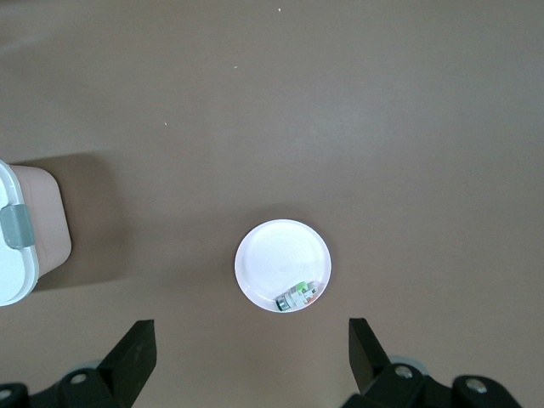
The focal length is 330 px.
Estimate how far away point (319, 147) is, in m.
0.616
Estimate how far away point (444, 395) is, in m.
0.099
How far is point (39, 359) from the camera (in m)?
0.681
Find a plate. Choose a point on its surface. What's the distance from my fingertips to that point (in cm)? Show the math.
Where the fingertips would meet: at (252, 325), depth ≈ 16.4 cm
Plate: at (282, 254), depth ≈ 63.9 cm
Forward = object depth − fingertip depth = 63.9 − 16.4 = 47.5 cm
Right of the fingertips ≈ 2.8 cm
Down from the fingertips ≈ 3.6 cm
Distance = √(forward² + right² + down²) = √(47.5² + 2.8² + 3.6²) = 47.7 cm
